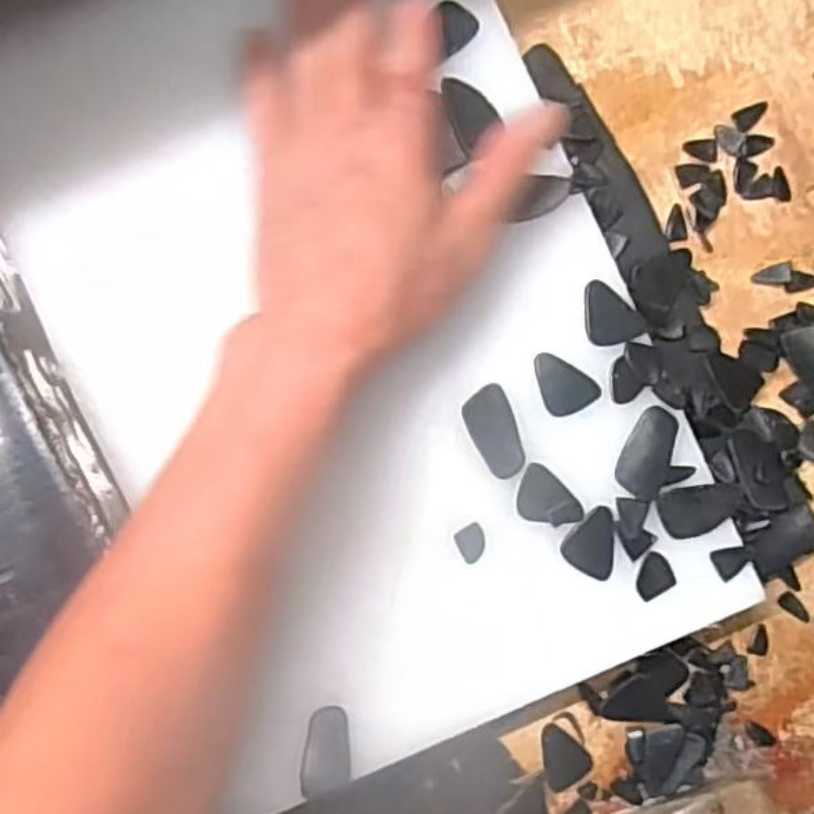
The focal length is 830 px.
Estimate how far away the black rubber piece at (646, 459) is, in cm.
35.4
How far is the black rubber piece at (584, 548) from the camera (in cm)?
35.6
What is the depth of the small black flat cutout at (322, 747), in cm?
36.0
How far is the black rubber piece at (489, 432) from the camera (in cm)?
35.7
